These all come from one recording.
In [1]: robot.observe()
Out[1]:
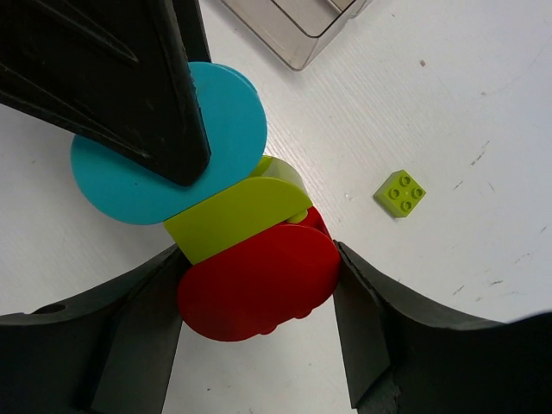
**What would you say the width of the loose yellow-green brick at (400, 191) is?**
36 millimetres

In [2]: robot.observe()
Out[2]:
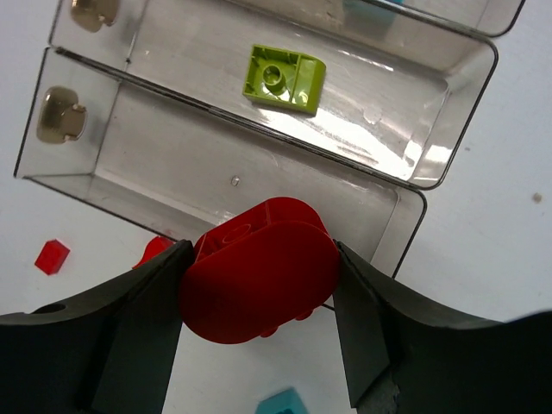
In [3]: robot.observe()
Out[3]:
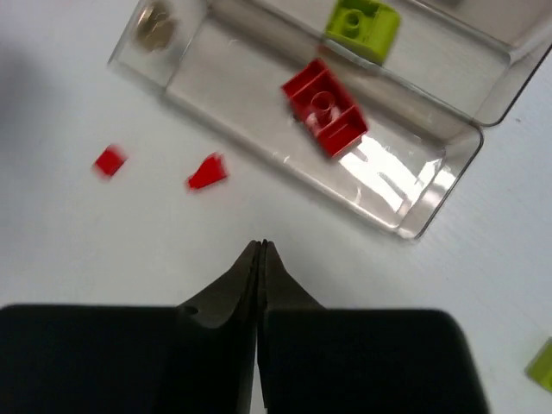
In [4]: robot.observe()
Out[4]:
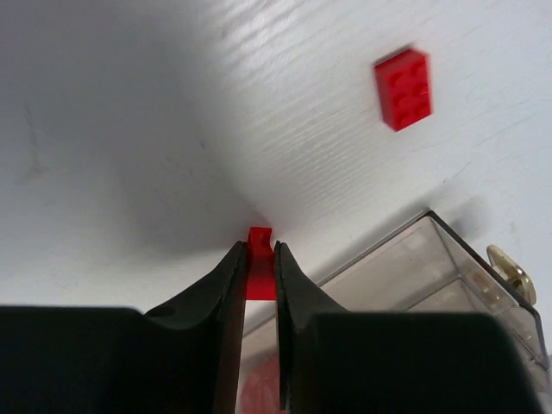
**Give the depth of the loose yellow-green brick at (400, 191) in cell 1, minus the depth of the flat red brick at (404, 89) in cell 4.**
185 millimetres

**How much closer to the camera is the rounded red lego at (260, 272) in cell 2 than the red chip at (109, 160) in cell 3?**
170 millimetres

